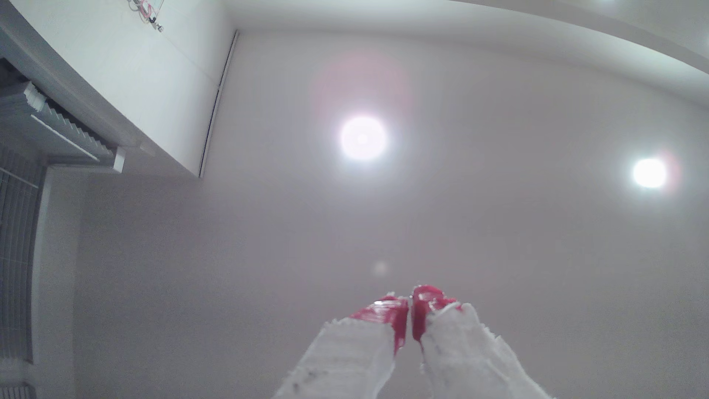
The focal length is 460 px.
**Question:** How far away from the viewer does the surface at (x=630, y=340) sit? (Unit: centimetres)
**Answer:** 75.7 centimetres

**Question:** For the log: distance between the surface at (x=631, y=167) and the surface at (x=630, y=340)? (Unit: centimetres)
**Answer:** 36.8 centimetres

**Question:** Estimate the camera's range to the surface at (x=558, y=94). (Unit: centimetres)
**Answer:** 85.6 centimetres

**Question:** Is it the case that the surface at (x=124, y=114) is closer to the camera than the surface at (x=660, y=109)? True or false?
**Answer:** true

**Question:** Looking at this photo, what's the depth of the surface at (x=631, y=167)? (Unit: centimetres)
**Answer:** 82.7 centimetres

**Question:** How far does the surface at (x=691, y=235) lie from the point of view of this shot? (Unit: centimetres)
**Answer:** 79.8 centimetres

